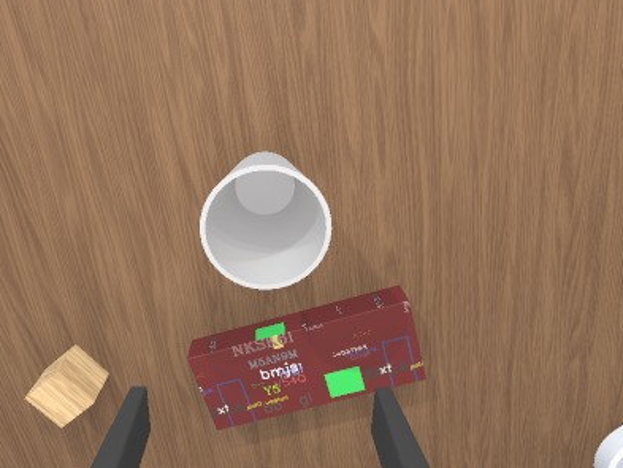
### Is the box at pixel (308, 357) positioned to the left or right of the gripper in this frame? Answer in JSON.
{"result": "right"}

### Which way should the end effector shift to line up with the block at pixel (67, 386), left or right? Answer in JSON.
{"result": "left"}

### If the hand keeps moving straight where it points, how far until the fingertips are level with the cup? Give it in cm. Answer in JSON.
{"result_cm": 22.1}

### What forward advance puts the fingertips level with the box at pixel (308, 357)? Give it in cm. Answer in JSON.
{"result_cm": 21.3}

### How much distance separates the camera from the block at pixel (67, 386)? Give it in cm. Answer in JSON.
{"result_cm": 37.2}

